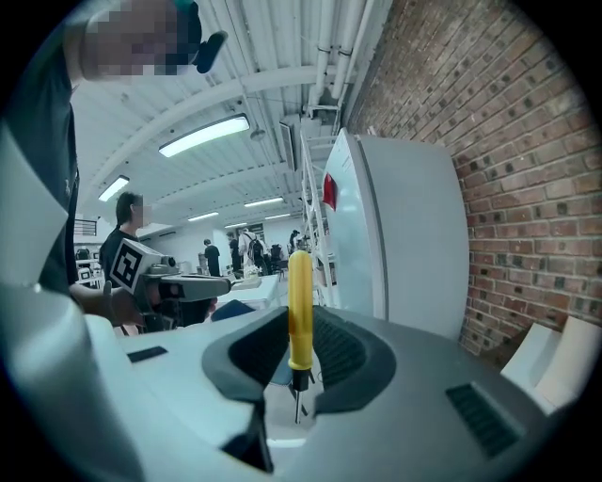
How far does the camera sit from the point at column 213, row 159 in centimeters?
221

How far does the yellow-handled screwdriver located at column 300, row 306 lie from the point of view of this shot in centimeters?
11

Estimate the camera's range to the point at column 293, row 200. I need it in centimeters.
356

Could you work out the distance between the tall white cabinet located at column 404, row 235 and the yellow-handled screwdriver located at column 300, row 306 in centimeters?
44

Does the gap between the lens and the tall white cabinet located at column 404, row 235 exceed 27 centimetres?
Yes.

